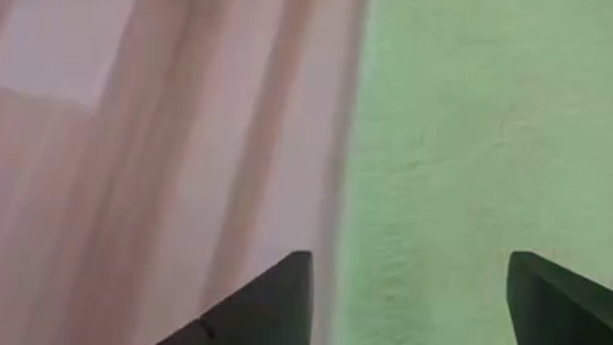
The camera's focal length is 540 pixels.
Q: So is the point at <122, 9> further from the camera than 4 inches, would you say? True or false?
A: true
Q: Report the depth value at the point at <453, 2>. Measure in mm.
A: approximately 184 millimeters
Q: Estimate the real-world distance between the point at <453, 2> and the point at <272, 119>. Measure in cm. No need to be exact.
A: approximately 8 centimeters
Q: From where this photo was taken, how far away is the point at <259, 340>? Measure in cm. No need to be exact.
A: approximately 7 centimeters
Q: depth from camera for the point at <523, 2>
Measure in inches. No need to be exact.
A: approximately 7 inches
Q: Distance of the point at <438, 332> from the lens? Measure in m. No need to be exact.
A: approximately 0.16 meters
